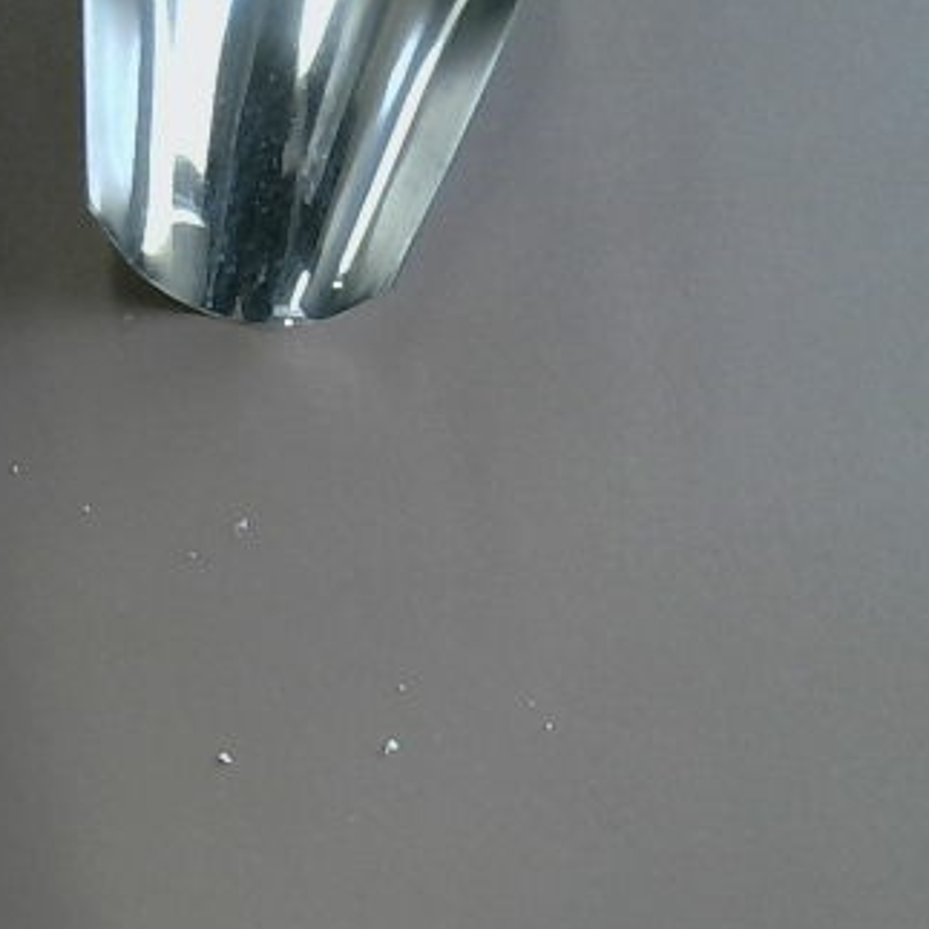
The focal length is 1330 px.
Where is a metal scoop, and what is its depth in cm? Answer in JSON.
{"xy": [289, 79], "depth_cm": 28.1}
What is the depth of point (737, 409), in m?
0.314
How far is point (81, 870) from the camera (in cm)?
31.9
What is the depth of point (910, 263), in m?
0.313
